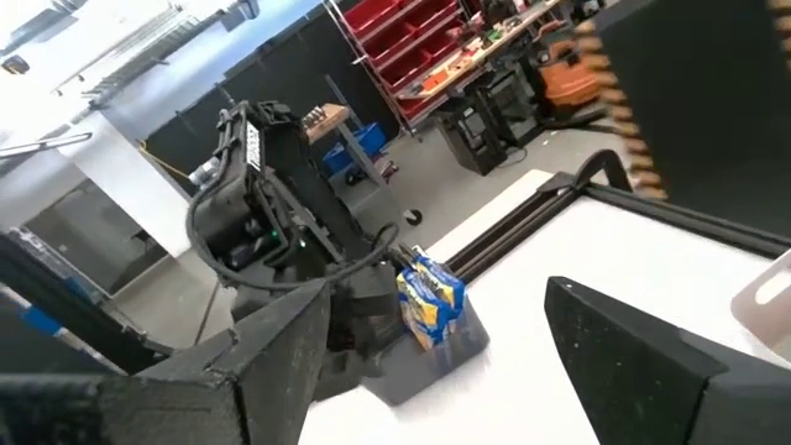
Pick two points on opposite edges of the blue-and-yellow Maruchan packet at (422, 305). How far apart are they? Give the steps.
Physical span ≈ 5.6 cm
Opposite edges: (405, 323), (434, 294)
Span in pixels = √((434 - 405)² + (323 - 294)²) = 41 px
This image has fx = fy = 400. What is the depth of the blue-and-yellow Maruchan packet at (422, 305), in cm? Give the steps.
Distance = focal length · physical span / span in pixels = 400 · 5.6 / 41 = 54.6 cm
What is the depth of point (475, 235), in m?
0.767
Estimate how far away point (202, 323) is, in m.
3.612
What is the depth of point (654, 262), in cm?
49.7
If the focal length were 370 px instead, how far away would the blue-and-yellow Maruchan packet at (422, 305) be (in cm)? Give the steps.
Distance = focal length · physical span / span in pixels = 370 · 5.6 / 41 = 50.5 cm
